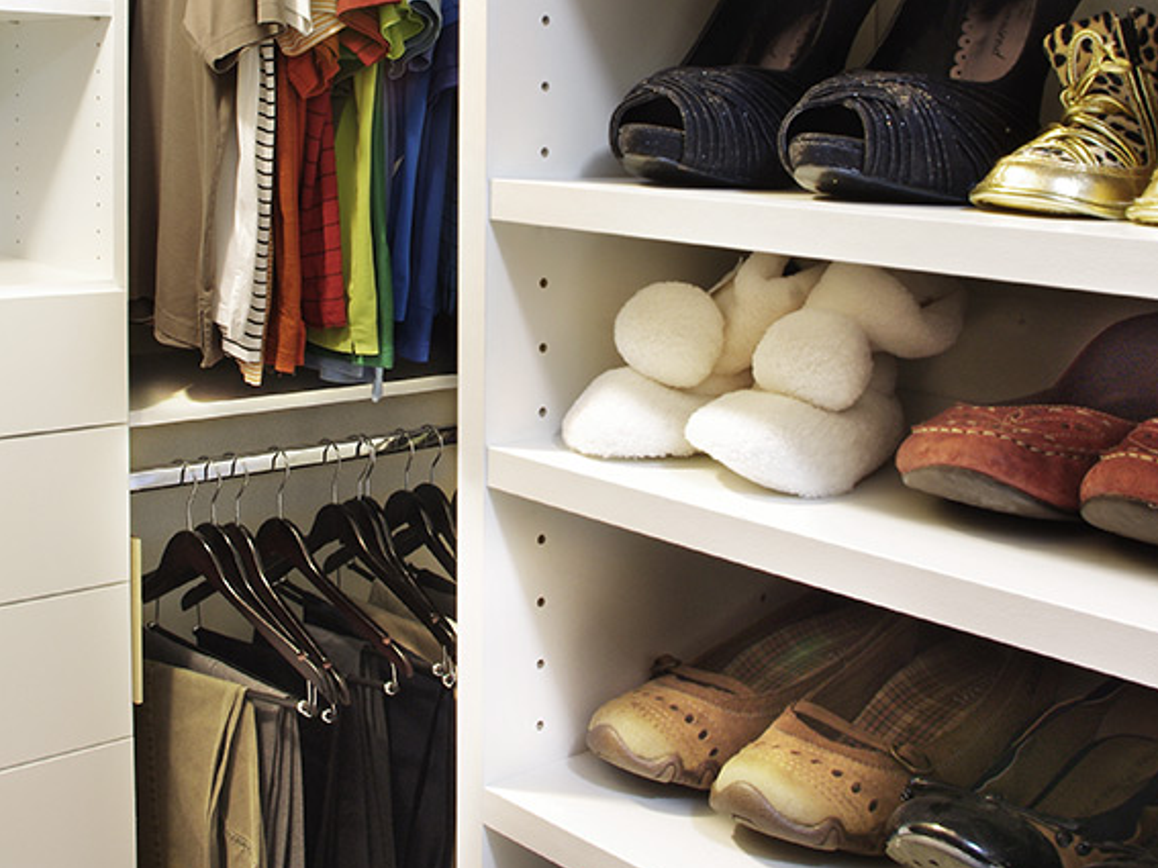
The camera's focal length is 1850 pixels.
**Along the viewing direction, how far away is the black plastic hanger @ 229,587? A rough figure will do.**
188 centimetres

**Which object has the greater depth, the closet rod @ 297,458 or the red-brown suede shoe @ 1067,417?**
The closet rod

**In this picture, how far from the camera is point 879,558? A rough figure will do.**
97 centimetres

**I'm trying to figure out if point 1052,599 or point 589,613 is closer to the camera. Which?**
Point 1052,599

